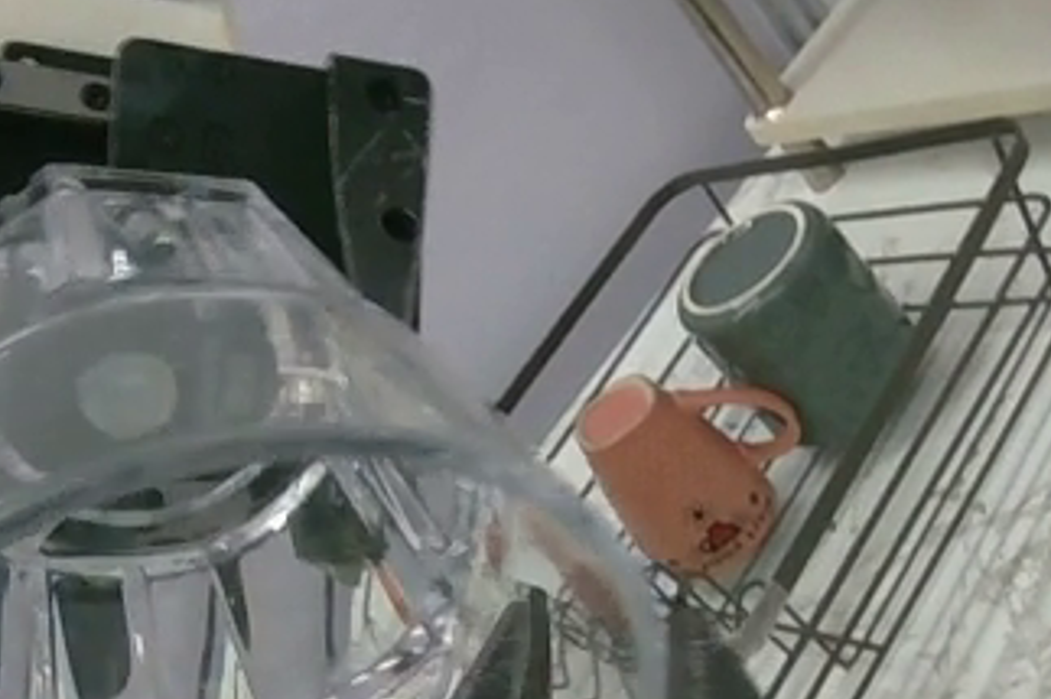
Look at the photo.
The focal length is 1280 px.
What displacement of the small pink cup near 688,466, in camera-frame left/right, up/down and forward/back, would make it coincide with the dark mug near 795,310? 4.8 cm to the right, 7.0 cm up and 0.4 cm back.
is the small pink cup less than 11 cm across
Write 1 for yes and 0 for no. 1
